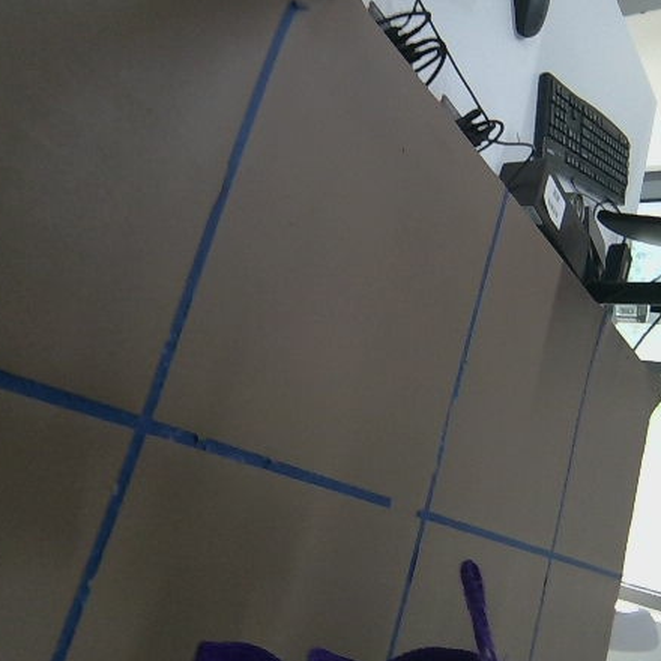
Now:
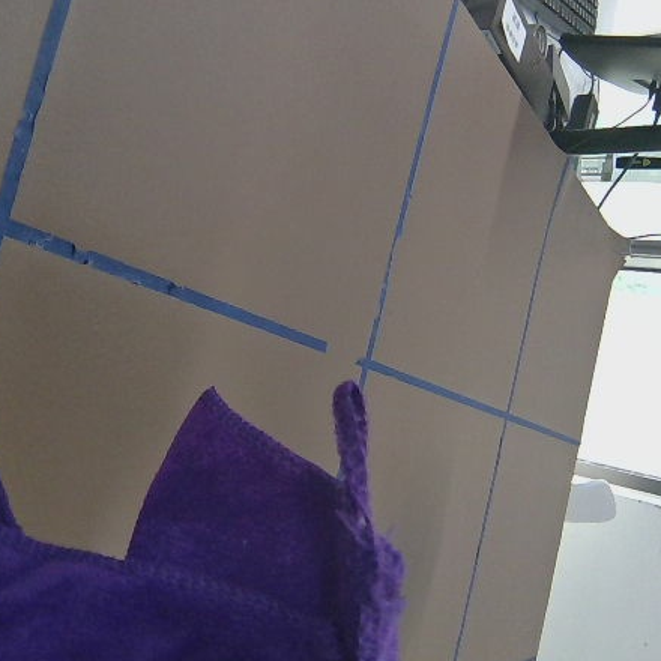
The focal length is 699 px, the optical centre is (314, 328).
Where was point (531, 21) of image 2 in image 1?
[568, 189]
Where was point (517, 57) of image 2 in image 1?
[557, 226]
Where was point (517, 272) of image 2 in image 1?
[560, 419]
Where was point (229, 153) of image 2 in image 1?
[318, 345]
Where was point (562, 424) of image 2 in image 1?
[604, 560]
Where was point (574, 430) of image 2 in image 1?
[616, 564]
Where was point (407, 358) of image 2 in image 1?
[460, 508]
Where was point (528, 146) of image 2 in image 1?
[568, 304]
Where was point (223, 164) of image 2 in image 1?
[312, 355]
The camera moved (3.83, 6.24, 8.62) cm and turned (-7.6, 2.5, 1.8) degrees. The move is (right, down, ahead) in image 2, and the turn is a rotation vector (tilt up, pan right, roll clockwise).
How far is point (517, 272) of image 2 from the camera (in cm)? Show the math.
Same point in image 1: (560, 419)
Lens distortion: small
Corrected for the turn = (560, 419) rotated by (7.6, -2.5, -1.8) degrees = (526, 318)
Shift in y = 318 - 272 = 46 px
Pixels from centre = 318 - 328 = -10 px
Depth = (focal length · move down - pixels from centre · move ahead) / shift = (699 · 6.24 - (-10) · 8.62) / 46 = (4361.76 - (-86.2)) / 46 = 4447.96 / 46 = 96.7 cm
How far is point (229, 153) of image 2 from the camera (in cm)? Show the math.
Same point in image 1: (318, 345)
Lens distortion: small
Corrected for the turn = (318, 345) rotated by (7.6, -2.5, -1.8) degrees = (286, 252)
Shift in y = 252 - 153 = 99 px
Pixels from centre = 252 - 328 = -76 px
Depth = (focal length · move down - pixels from centre · move ahead) / shift = (699 · 6.24 - (-76) · 8.62) / 99 = (4361.76 - (-655.12)) / 99 = 5016.88 / 99 = 50.7 cm
